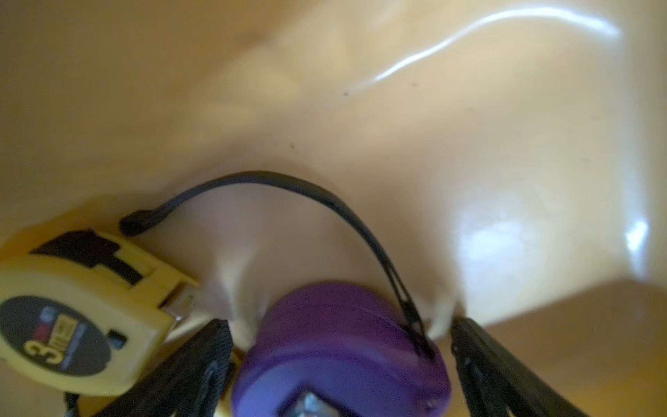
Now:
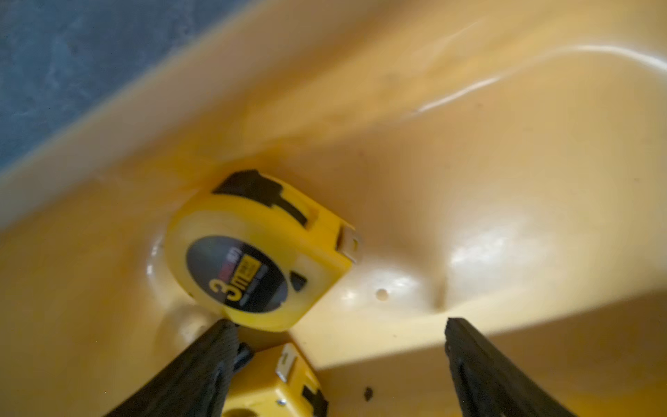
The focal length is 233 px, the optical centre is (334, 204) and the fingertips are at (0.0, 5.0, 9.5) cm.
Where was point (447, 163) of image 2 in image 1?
[386, 151]
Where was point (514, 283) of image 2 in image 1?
[470, 280]
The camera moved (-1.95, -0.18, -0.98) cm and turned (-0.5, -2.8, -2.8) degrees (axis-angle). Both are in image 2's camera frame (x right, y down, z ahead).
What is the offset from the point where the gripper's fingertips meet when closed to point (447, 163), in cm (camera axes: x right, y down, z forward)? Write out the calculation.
In image 1: (386, 151)
Lens distortion: small
Without the rotation = (386, 151) rotated by (0.5, 2.8, 2.8) degrees = (401, 151)
Disparity in x = 401 - 447 = -46 px
Pixels from centre = 401 - 334 = 67 px
Depth = (focal length * move right - pixels from centre * move ahead) / disparity = (233 * (-1.95) - 67 * (-0.98)) / (-46) = (-454.35 - (-65.66)) / (-46) = -388.69 / (-46) = 8.4 cm
Right of the camera = (x - centre x) * depth / focal length = (447 - 334) * 8.4 / 233 = 4.1 cm
Down from the camera = (y - centre y) * depth / focal length = (163 - 204) * 8.4 / 233 = -1.5 cm
Offset = (right, down, depth) - fingertips = (4.1, -1.5, 8.4) - (0.0, 5.0, 9.5) = (4.1, -6.5, -1.1) cm
Between the fingers? no
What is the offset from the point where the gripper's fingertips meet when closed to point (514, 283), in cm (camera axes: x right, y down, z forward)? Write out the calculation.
In image 1: (470, 280)
Lens distortion: small
Without the rotation = (470, 280) rotated by (0.5, 2.8, 2.8) degrees = (481, 287)
Disparity in x = 481 - 514 = -33 px
Pixels from centre = 481 - 334 = 147 px
Depth = (focal length * move right - pixels from centre * move ahead) / disparity = (233 * (-1.95) - 147 * (-0.98)) / (-33) = (-454.35 - (-144.06)) / (-33) = -310.29 / (-33) = 9.4 cm
Right of the camera ~ 7.3 cm
Down from the camera ~ 3.0 cm
Offset = (right, down, depth) - fingertips = (7.3, 3.0, 9.4) - (0.0, 5.0, 9.5) = (7.3, -2.0, -0.1) cm
Between the fingers? no
